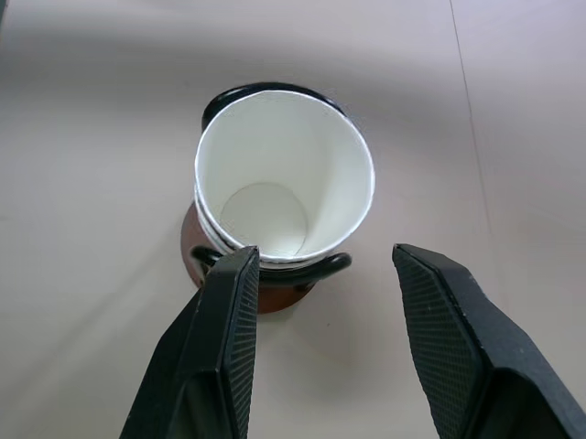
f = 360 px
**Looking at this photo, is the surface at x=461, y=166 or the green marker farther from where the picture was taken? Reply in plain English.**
There isn't a green marker in this view.

**Where in the image do you see the top cup, and how far from the camera (in cm)?**
x=279, y=182, 25.3 centimetres

**In this photo, does the surface at x=61, y=338 lie less than 32 centimetres from the point the shot was taken from?**
Yes.

